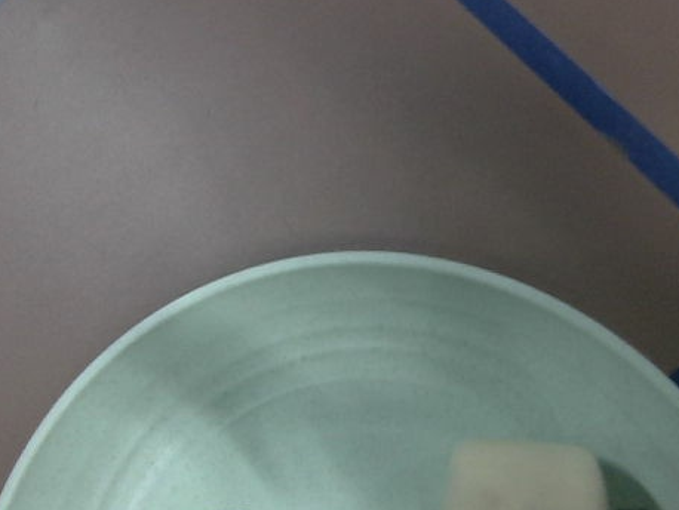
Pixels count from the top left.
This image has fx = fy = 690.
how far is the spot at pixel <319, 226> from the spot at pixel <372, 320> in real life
Approximately 3.7 centimeters
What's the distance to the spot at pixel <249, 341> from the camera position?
Approximately 18.8 centimeters
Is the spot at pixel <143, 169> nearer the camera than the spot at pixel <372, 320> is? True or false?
False
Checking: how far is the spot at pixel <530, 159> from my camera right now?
Approximately 19.3 centimeters
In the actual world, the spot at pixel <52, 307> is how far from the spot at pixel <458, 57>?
Approximately 14.7 centimeters
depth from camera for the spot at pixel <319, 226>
Approximately 20.4 centimeters
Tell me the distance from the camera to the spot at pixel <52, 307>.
Approximately 21.9 centimeters
